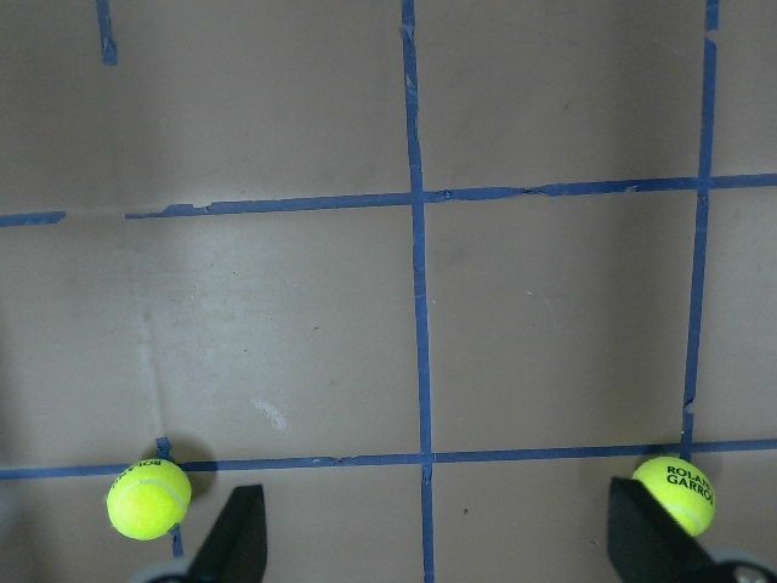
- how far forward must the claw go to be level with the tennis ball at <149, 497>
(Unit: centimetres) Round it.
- Roughly 30 centimetres.
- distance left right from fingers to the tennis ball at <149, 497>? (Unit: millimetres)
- Something like 216 millimetres left.
